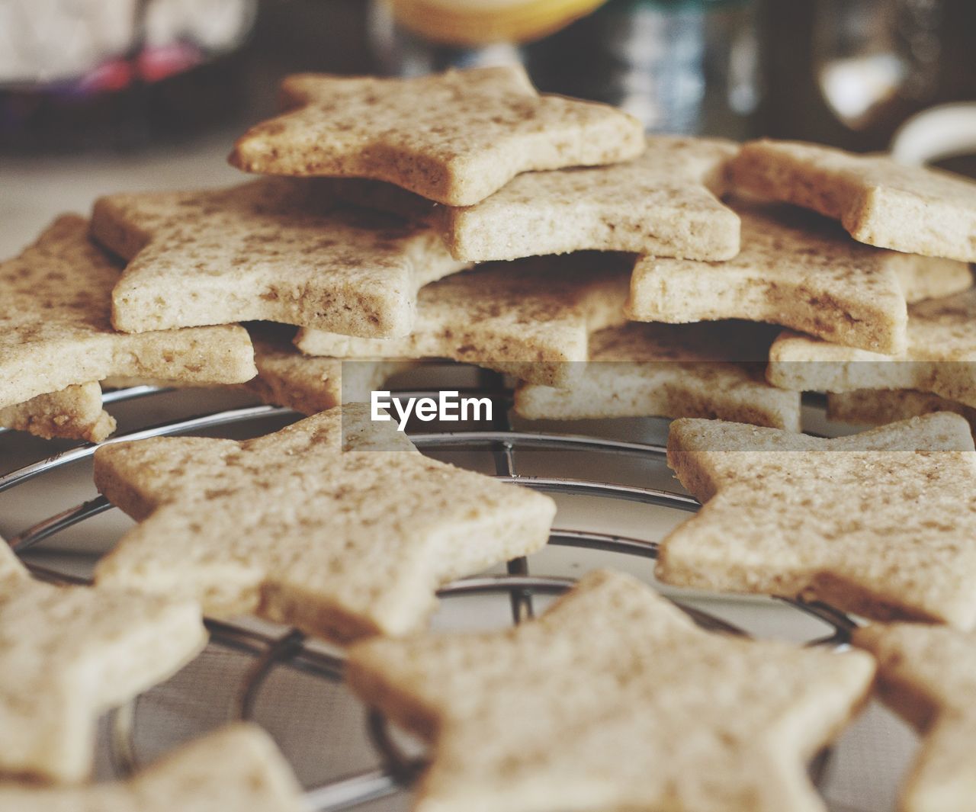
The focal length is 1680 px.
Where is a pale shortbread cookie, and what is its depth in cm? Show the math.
Pixel: (309, 522)
Edge pixels: (98, 487), (547, 534)
Size in the image = sqrt((547 - 98)**2 + (534 - 487)**2) = 451 px
Physical size ~ 6.3 cm
Distance from the camera = focal length * physical size / size in the image = 1680 * 6.3 / 451 = 23.5 cm
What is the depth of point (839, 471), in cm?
25.3
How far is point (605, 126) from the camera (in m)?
0.289
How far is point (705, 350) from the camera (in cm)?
29.4
